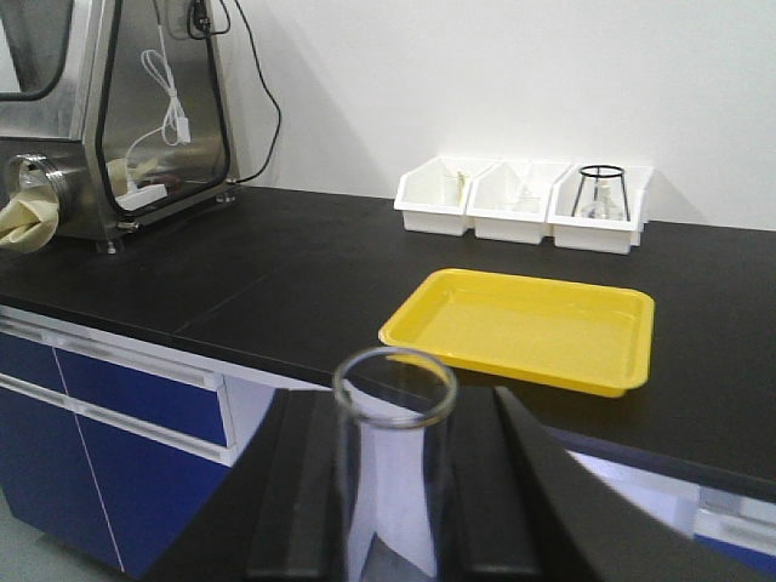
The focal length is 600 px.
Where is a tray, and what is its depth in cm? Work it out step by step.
Position in the image: (575, 336)
Opposite edges: (393, 314), (650, 347)
Size in the image = √((650 - 393)² + (347 - 314)²) = 259 px
True size ≈ 33.5 cm
Depth = focal length × true size / size in the image = 600 × 33.5 / 259 = 77.6 cm
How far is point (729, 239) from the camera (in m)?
1.124
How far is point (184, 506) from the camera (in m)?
1.125
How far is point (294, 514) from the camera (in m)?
0.082
